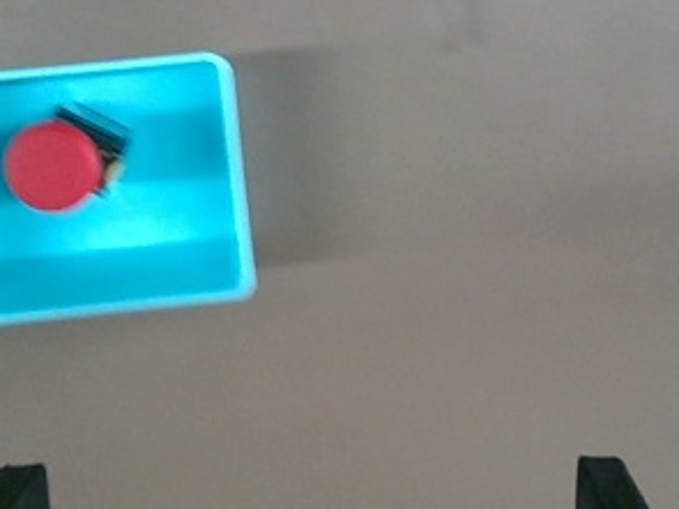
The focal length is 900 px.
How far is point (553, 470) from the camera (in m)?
0.51
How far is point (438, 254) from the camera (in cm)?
47.6
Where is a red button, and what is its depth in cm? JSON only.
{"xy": [54, 160], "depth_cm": 35.1}
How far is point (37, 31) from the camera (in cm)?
43.9
